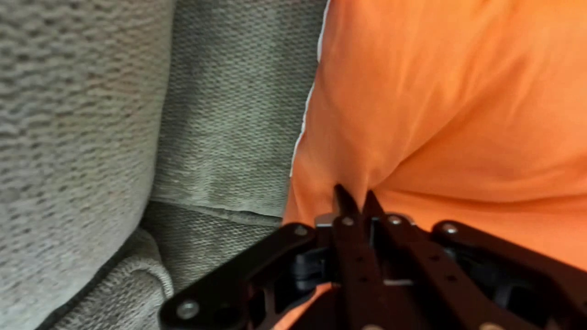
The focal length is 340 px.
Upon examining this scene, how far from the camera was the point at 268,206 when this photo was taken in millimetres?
254

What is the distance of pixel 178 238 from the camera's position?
0.881 ft

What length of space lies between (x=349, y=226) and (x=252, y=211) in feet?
0.474

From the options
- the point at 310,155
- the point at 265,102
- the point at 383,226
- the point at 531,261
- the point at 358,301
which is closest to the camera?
the point at 358,301

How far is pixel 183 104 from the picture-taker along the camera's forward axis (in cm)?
19.2

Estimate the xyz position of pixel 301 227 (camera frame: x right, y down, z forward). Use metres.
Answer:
(0.002, 0.023, 0.126)

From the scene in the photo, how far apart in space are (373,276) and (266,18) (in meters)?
0.136

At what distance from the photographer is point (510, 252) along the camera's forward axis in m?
0.108

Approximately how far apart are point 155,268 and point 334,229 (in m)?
0.143

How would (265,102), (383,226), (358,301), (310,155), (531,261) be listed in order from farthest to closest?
1. (265,102)
2. (310,155)
3. (383,226)
4. (531,261)
5. (358,301)

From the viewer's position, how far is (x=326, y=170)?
16.9 centimetres

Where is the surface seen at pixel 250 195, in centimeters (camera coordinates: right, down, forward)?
(-3.3, 2.1, 24.5)

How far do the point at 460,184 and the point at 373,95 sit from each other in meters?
0.074

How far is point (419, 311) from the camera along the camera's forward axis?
0.286 ft

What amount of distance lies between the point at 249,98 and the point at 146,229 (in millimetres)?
146

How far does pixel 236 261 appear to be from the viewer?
106 millimetres

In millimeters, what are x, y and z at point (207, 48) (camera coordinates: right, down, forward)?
(-46, -62, 176)

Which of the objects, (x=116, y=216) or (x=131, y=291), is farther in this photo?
(x=131, y=291)

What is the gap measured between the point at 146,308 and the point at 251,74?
0.155 metres

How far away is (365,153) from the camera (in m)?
0.156

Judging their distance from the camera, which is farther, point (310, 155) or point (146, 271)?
point (146, 271)

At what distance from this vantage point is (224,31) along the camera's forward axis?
17.2cm

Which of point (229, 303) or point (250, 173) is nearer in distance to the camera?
point (229, 303)
